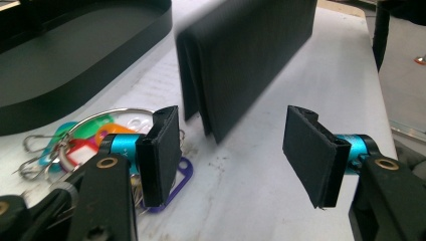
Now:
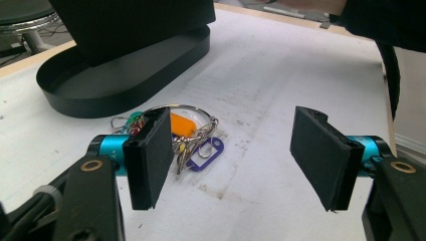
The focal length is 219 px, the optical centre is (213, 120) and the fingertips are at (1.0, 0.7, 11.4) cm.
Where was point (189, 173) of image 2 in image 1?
[144, 217]
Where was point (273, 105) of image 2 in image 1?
[255, 103]
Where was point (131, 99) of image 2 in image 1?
[63, 101]
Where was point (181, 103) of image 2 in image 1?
[132, 106]
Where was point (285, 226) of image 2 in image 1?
out of view
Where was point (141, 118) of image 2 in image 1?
[71, 136]
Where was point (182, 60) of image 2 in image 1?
[138, 41]
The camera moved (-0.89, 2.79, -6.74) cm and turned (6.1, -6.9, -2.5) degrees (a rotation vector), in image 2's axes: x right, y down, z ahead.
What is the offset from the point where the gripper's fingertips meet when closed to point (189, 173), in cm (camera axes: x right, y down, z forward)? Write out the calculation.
Match in image 1: (144, 217)
Lens distortion: small
Corrected for the turn = (144, 217) rotated by (-6.1, 6.9, 2.5) degrees = (164, 240)
Disparity in y = 240 - 173 = 67 px
Pixels from centre = 240 - 120 = 120 px
Depth = (focal length * move down - pixels from centre * move ahead) / disparity = (219 * 2.79 - 120 * (-6.74)) / 67 = (611.01 - (-808.8)) / 67 = 1419.81 / 67 = 21.2 cm
Right of the camera = (x - centre x) * depth / focal length = (189 - 213) * 21.2 / 219 = -2.3 cm
Down from the camera = (y - centre y) * depth / focal length = (173 - 120) * 21.2 / 219 = 5.1 cm
Offset = (right, down, depth) - fingertips = (-2.3, 5.1, 21.2) - (1.0, 0.7, 11.4) = (-3.3, 4.4, 9.8) cm
Between the fingers? no
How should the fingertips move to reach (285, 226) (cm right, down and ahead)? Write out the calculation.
Match in image 1: out of view, so can't triangulate
Depth by eye ~ 17.7 cm
Right of the camera = (x - centre x) * depth / focal length = (285 - 213) * 17.7 / 219 = 5.8 cm
Down from the camera = (y - centre y) * depth / focal length = (226 - 120) * 17.7 / 219 = 8.6 cm
Offset = (right, down, depth) - fingertips = (5.8, 8.6, 17.7) - (1.0, 0.7, 11.4) = (4.8, 7.9, 6.3) cm
Between the fingers? no
